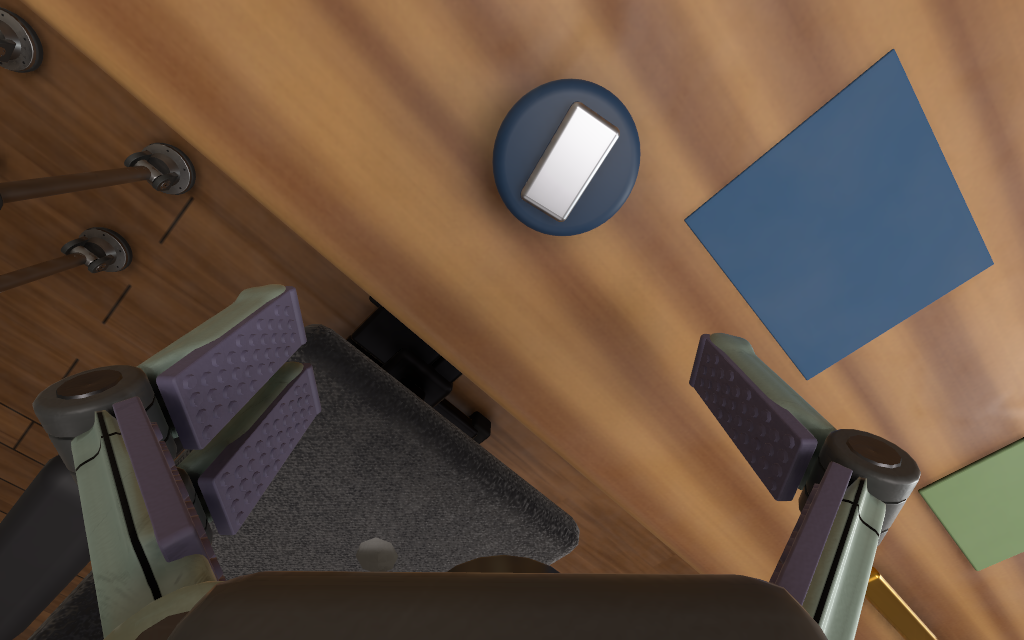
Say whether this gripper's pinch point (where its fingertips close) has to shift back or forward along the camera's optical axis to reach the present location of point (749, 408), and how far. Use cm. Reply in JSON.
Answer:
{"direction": "back", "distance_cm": 2.9}

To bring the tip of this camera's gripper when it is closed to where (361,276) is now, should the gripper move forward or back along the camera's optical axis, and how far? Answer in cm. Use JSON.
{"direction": "forward", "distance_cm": 3.6}

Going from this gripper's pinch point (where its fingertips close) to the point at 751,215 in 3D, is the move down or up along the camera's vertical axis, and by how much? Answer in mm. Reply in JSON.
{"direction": "up", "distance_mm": 50}

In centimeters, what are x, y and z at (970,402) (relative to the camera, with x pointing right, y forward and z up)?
(21.5, 19.7, -3.9)

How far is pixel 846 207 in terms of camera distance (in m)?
0.156

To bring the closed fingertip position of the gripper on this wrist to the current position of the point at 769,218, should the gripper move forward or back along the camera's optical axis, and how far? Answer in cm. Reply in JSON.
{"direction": "forward", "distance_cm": 2.6}

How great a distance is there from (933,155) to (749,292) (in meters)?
0.074

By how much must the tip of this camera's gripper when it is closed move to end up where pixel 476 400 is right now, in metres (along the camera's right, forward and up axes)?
(-0.090, 0.964, -0.199)

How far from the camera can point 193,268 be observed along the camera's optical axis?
3.071 ft

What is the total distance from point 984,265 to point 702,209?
119 mm

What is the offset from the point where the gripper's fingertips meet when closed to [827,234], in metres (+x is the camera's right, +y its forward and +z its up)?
(0.123, 0.029, 0.044)

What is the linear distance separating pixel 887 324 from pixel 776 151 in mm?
95

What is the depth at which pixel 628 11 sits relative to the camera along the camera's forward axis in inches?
5.15

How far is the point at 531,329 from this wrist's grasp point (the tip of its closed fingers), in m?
0.048

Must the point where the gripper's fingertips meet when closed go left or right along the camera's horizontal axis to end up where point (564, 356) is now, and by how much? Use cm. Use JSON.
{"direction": "right", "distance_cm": 2.6}

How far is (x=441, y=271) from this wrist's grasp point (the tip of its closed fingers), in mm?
53

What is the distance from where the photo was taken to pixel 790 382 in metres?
0.191

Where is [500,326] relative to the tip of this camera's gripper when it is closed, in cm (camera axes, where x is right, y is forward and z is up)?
(-0.2, 4.6, 0.8)

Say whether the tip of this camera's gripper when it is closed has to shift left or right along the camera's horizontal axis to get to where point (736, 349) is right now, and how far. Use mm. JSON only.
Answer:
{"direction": "right", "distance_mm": 66}

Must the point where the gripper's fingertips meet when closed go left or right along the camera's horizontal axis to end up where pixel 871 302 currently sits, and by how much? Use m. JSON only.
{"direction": "right", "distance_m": 0.151}
